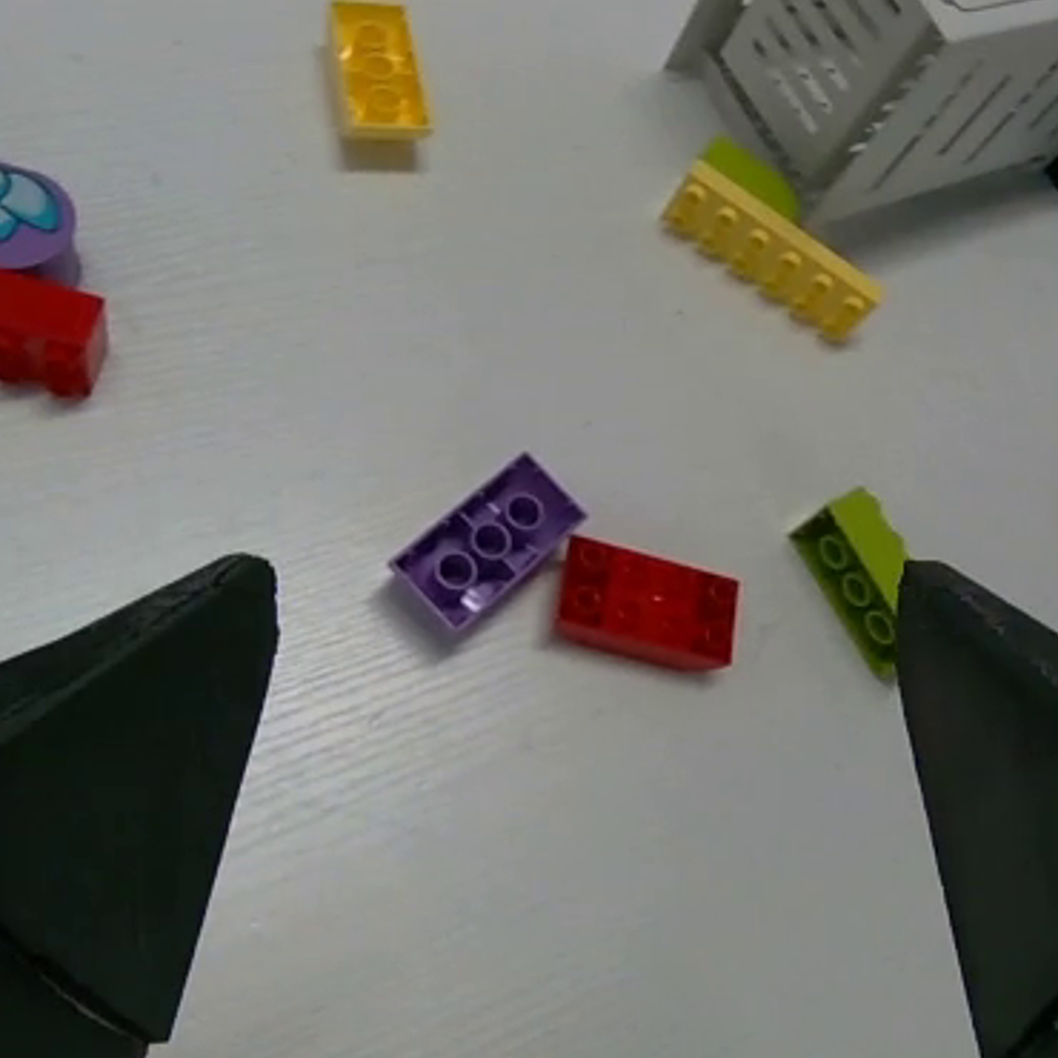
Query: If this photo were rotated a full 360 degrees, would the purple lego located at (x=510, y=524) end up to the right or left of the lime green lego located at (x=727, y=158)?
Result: left
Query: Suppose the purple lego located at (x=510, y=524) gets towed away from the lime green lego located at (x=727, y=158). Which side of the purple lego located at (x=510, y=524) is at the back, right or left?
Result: right
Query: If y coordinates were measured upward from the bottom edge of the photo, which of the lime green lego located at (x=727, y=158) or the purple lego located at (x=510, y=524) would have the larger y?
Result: the lime green lego
